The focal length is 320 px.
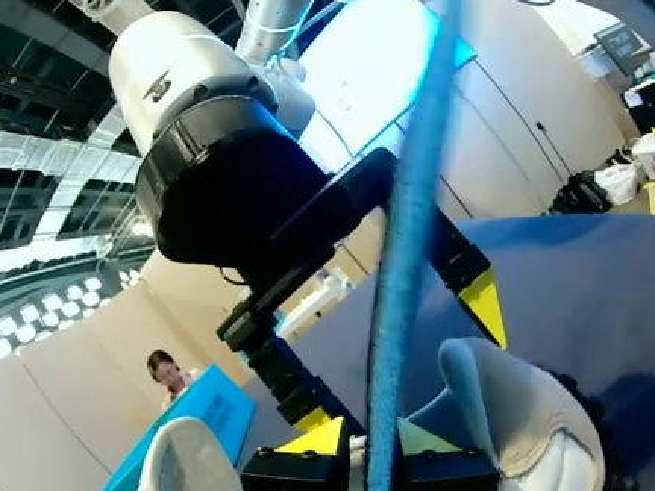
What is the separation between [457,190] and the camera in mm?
2049

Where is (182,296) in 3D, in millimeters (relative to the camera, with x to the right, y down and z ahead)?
(-1255, 390, 2540)

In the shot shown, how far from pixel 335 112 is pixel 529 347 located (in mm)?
1668

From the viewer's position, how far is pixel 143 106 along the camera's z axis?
0.550 feet

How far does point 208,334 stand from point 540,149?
3029 mm

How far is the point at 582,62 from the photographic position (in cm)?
164.1

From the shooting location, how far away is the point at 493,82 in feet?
6.190

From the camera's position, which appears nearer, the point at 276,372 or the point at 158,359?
the point at 276,372

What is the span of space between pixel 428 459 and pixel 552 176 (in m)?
2.513

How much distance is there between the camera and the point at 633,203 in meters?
1.301

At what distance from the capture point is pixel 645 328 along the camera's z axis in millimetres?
129

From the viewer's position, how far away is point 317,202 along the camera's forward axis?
0.499 feet

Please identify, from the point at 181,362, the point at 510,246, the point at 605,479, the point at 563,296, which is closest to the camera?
the point at 605,479

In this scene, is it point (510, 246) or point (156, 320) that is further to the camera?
point (156, 320)

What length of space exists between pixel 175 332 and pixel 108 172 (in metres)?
3.023

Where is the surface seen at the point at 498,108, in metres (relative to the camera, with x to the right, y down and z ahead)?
(1.159, -1.036, 1.916)

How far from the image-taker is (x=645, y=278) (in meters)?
0.158

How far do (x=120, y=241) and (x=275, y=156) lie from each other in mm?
6564

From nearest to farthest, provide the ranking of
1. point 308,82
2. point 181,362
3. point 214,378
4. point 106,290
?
point 214,378 < point 308,82 < point 181,362 < point 106,290

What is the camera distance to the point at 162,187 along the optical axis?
9.6cm

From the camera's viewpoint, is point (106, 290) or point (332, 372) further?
point (106, 290)

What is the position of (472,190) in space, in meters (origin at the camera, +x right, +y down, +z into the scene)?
(0.975, -0.408, 2.028)

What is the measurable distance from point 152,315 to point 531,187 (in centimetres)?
322.4
